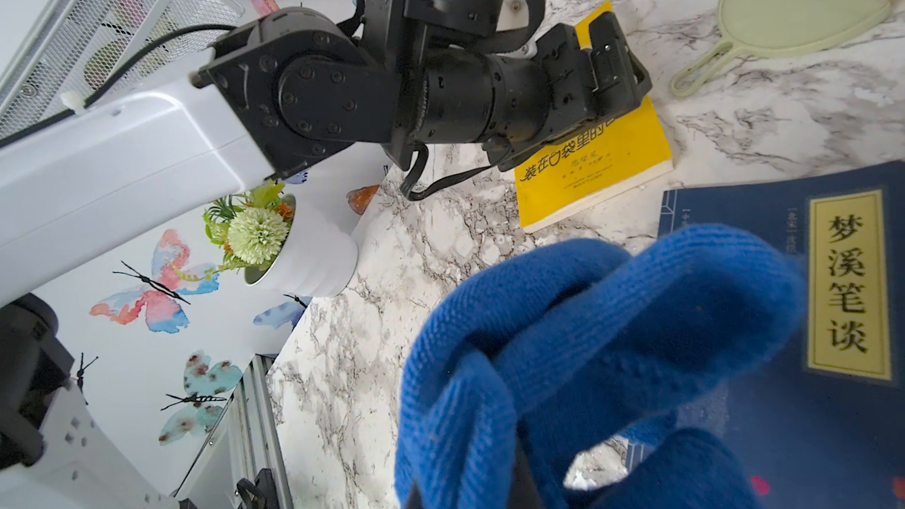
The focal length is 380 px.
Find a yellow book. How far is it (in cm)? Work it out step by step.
Position in the image: (581, 171)
Opposite edges: (518, 198), (663, 131)
Span in the image = √((663 − 518)² + (198 − 131)²) = 160 px
Physical span ≈ 13.9 cm
Distance from the camera = focal length × physical span ÷ span in the image = 380 × 13.9 ÷ 160 = 33.0 cm
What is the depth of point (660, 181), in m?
0.318
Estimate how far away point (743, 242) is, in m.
0.090
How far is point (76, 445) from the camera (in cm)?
25.1
